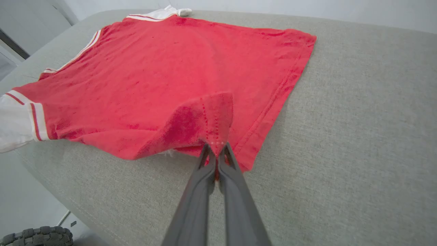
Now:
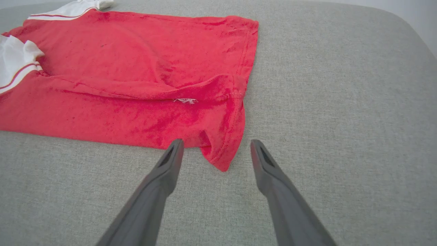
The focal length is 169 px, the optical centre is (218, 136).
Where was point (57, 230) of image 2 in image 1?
[102, 172]
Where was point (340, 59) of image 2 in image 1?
[402, 82]
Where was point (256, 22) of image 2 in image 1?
[314, 37]
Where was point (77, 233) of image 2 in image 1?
[116, 178]
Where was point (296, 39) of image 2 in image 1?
[354, 56]
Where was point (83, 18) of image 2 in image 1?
[166, 21]
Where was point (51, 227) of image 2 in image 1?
[98, 168]
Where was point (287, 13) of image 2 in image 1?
[351, 33]
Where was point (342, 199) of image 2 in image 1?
[373, 222]
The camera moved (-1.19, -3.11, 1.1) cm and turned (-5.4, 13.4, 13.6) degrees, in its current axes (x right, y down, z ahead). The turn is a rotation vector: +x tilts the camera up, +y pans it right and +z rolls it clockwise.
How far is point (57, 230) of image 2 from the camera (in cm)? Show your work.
In image 1: (102, 172)
Lens distortion: too large to triangulate
Estimated depth ≈ 16.5 cm
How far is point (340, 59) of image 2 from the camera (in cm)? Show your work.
In image 1: (402, 82)
Lens distortion: too large to triangulate
Estimated depth ≈ 22.5 cm
